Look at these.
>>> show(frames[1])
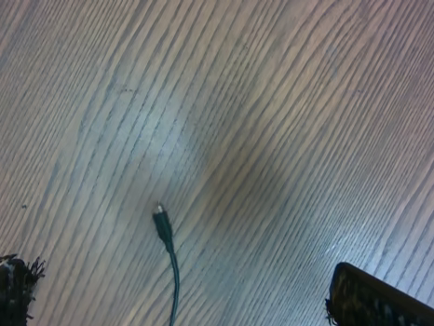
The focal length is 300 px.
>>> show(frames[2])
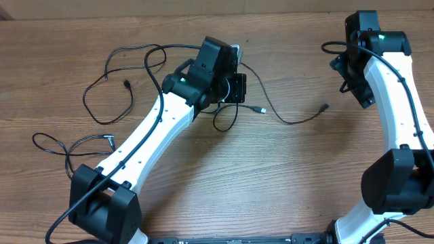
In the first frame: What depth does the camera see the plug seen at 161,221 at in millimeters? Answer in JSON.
{"answer_mm": 265}

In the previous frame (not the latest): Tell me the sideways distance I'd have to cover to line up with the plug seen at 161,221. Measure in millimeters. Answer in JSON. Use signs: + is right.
{"right_mm": -22}

